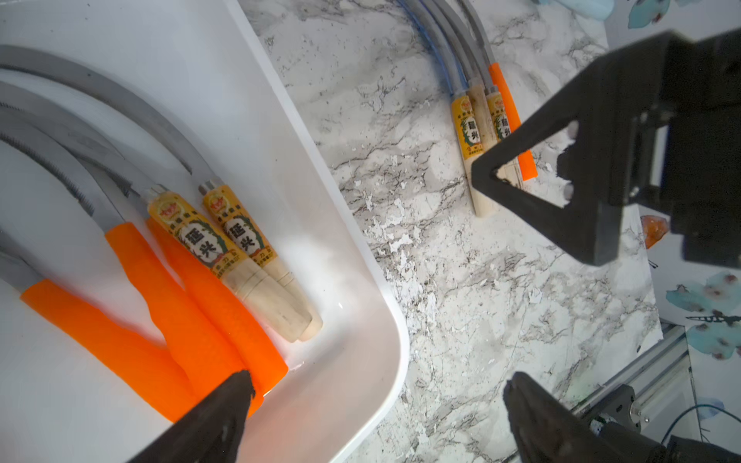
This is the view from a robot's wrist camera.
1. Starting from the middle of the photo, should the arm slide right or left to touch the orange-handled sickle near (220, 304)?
left
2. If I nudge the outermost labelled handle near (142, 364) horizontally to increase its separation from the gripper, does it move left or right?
left
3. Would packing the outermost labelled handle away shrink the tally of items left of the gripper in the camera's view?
yes
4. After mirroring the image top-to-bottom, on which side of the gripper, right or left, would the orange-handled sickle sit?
left
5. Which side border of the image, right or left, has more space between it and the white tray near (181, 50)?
right
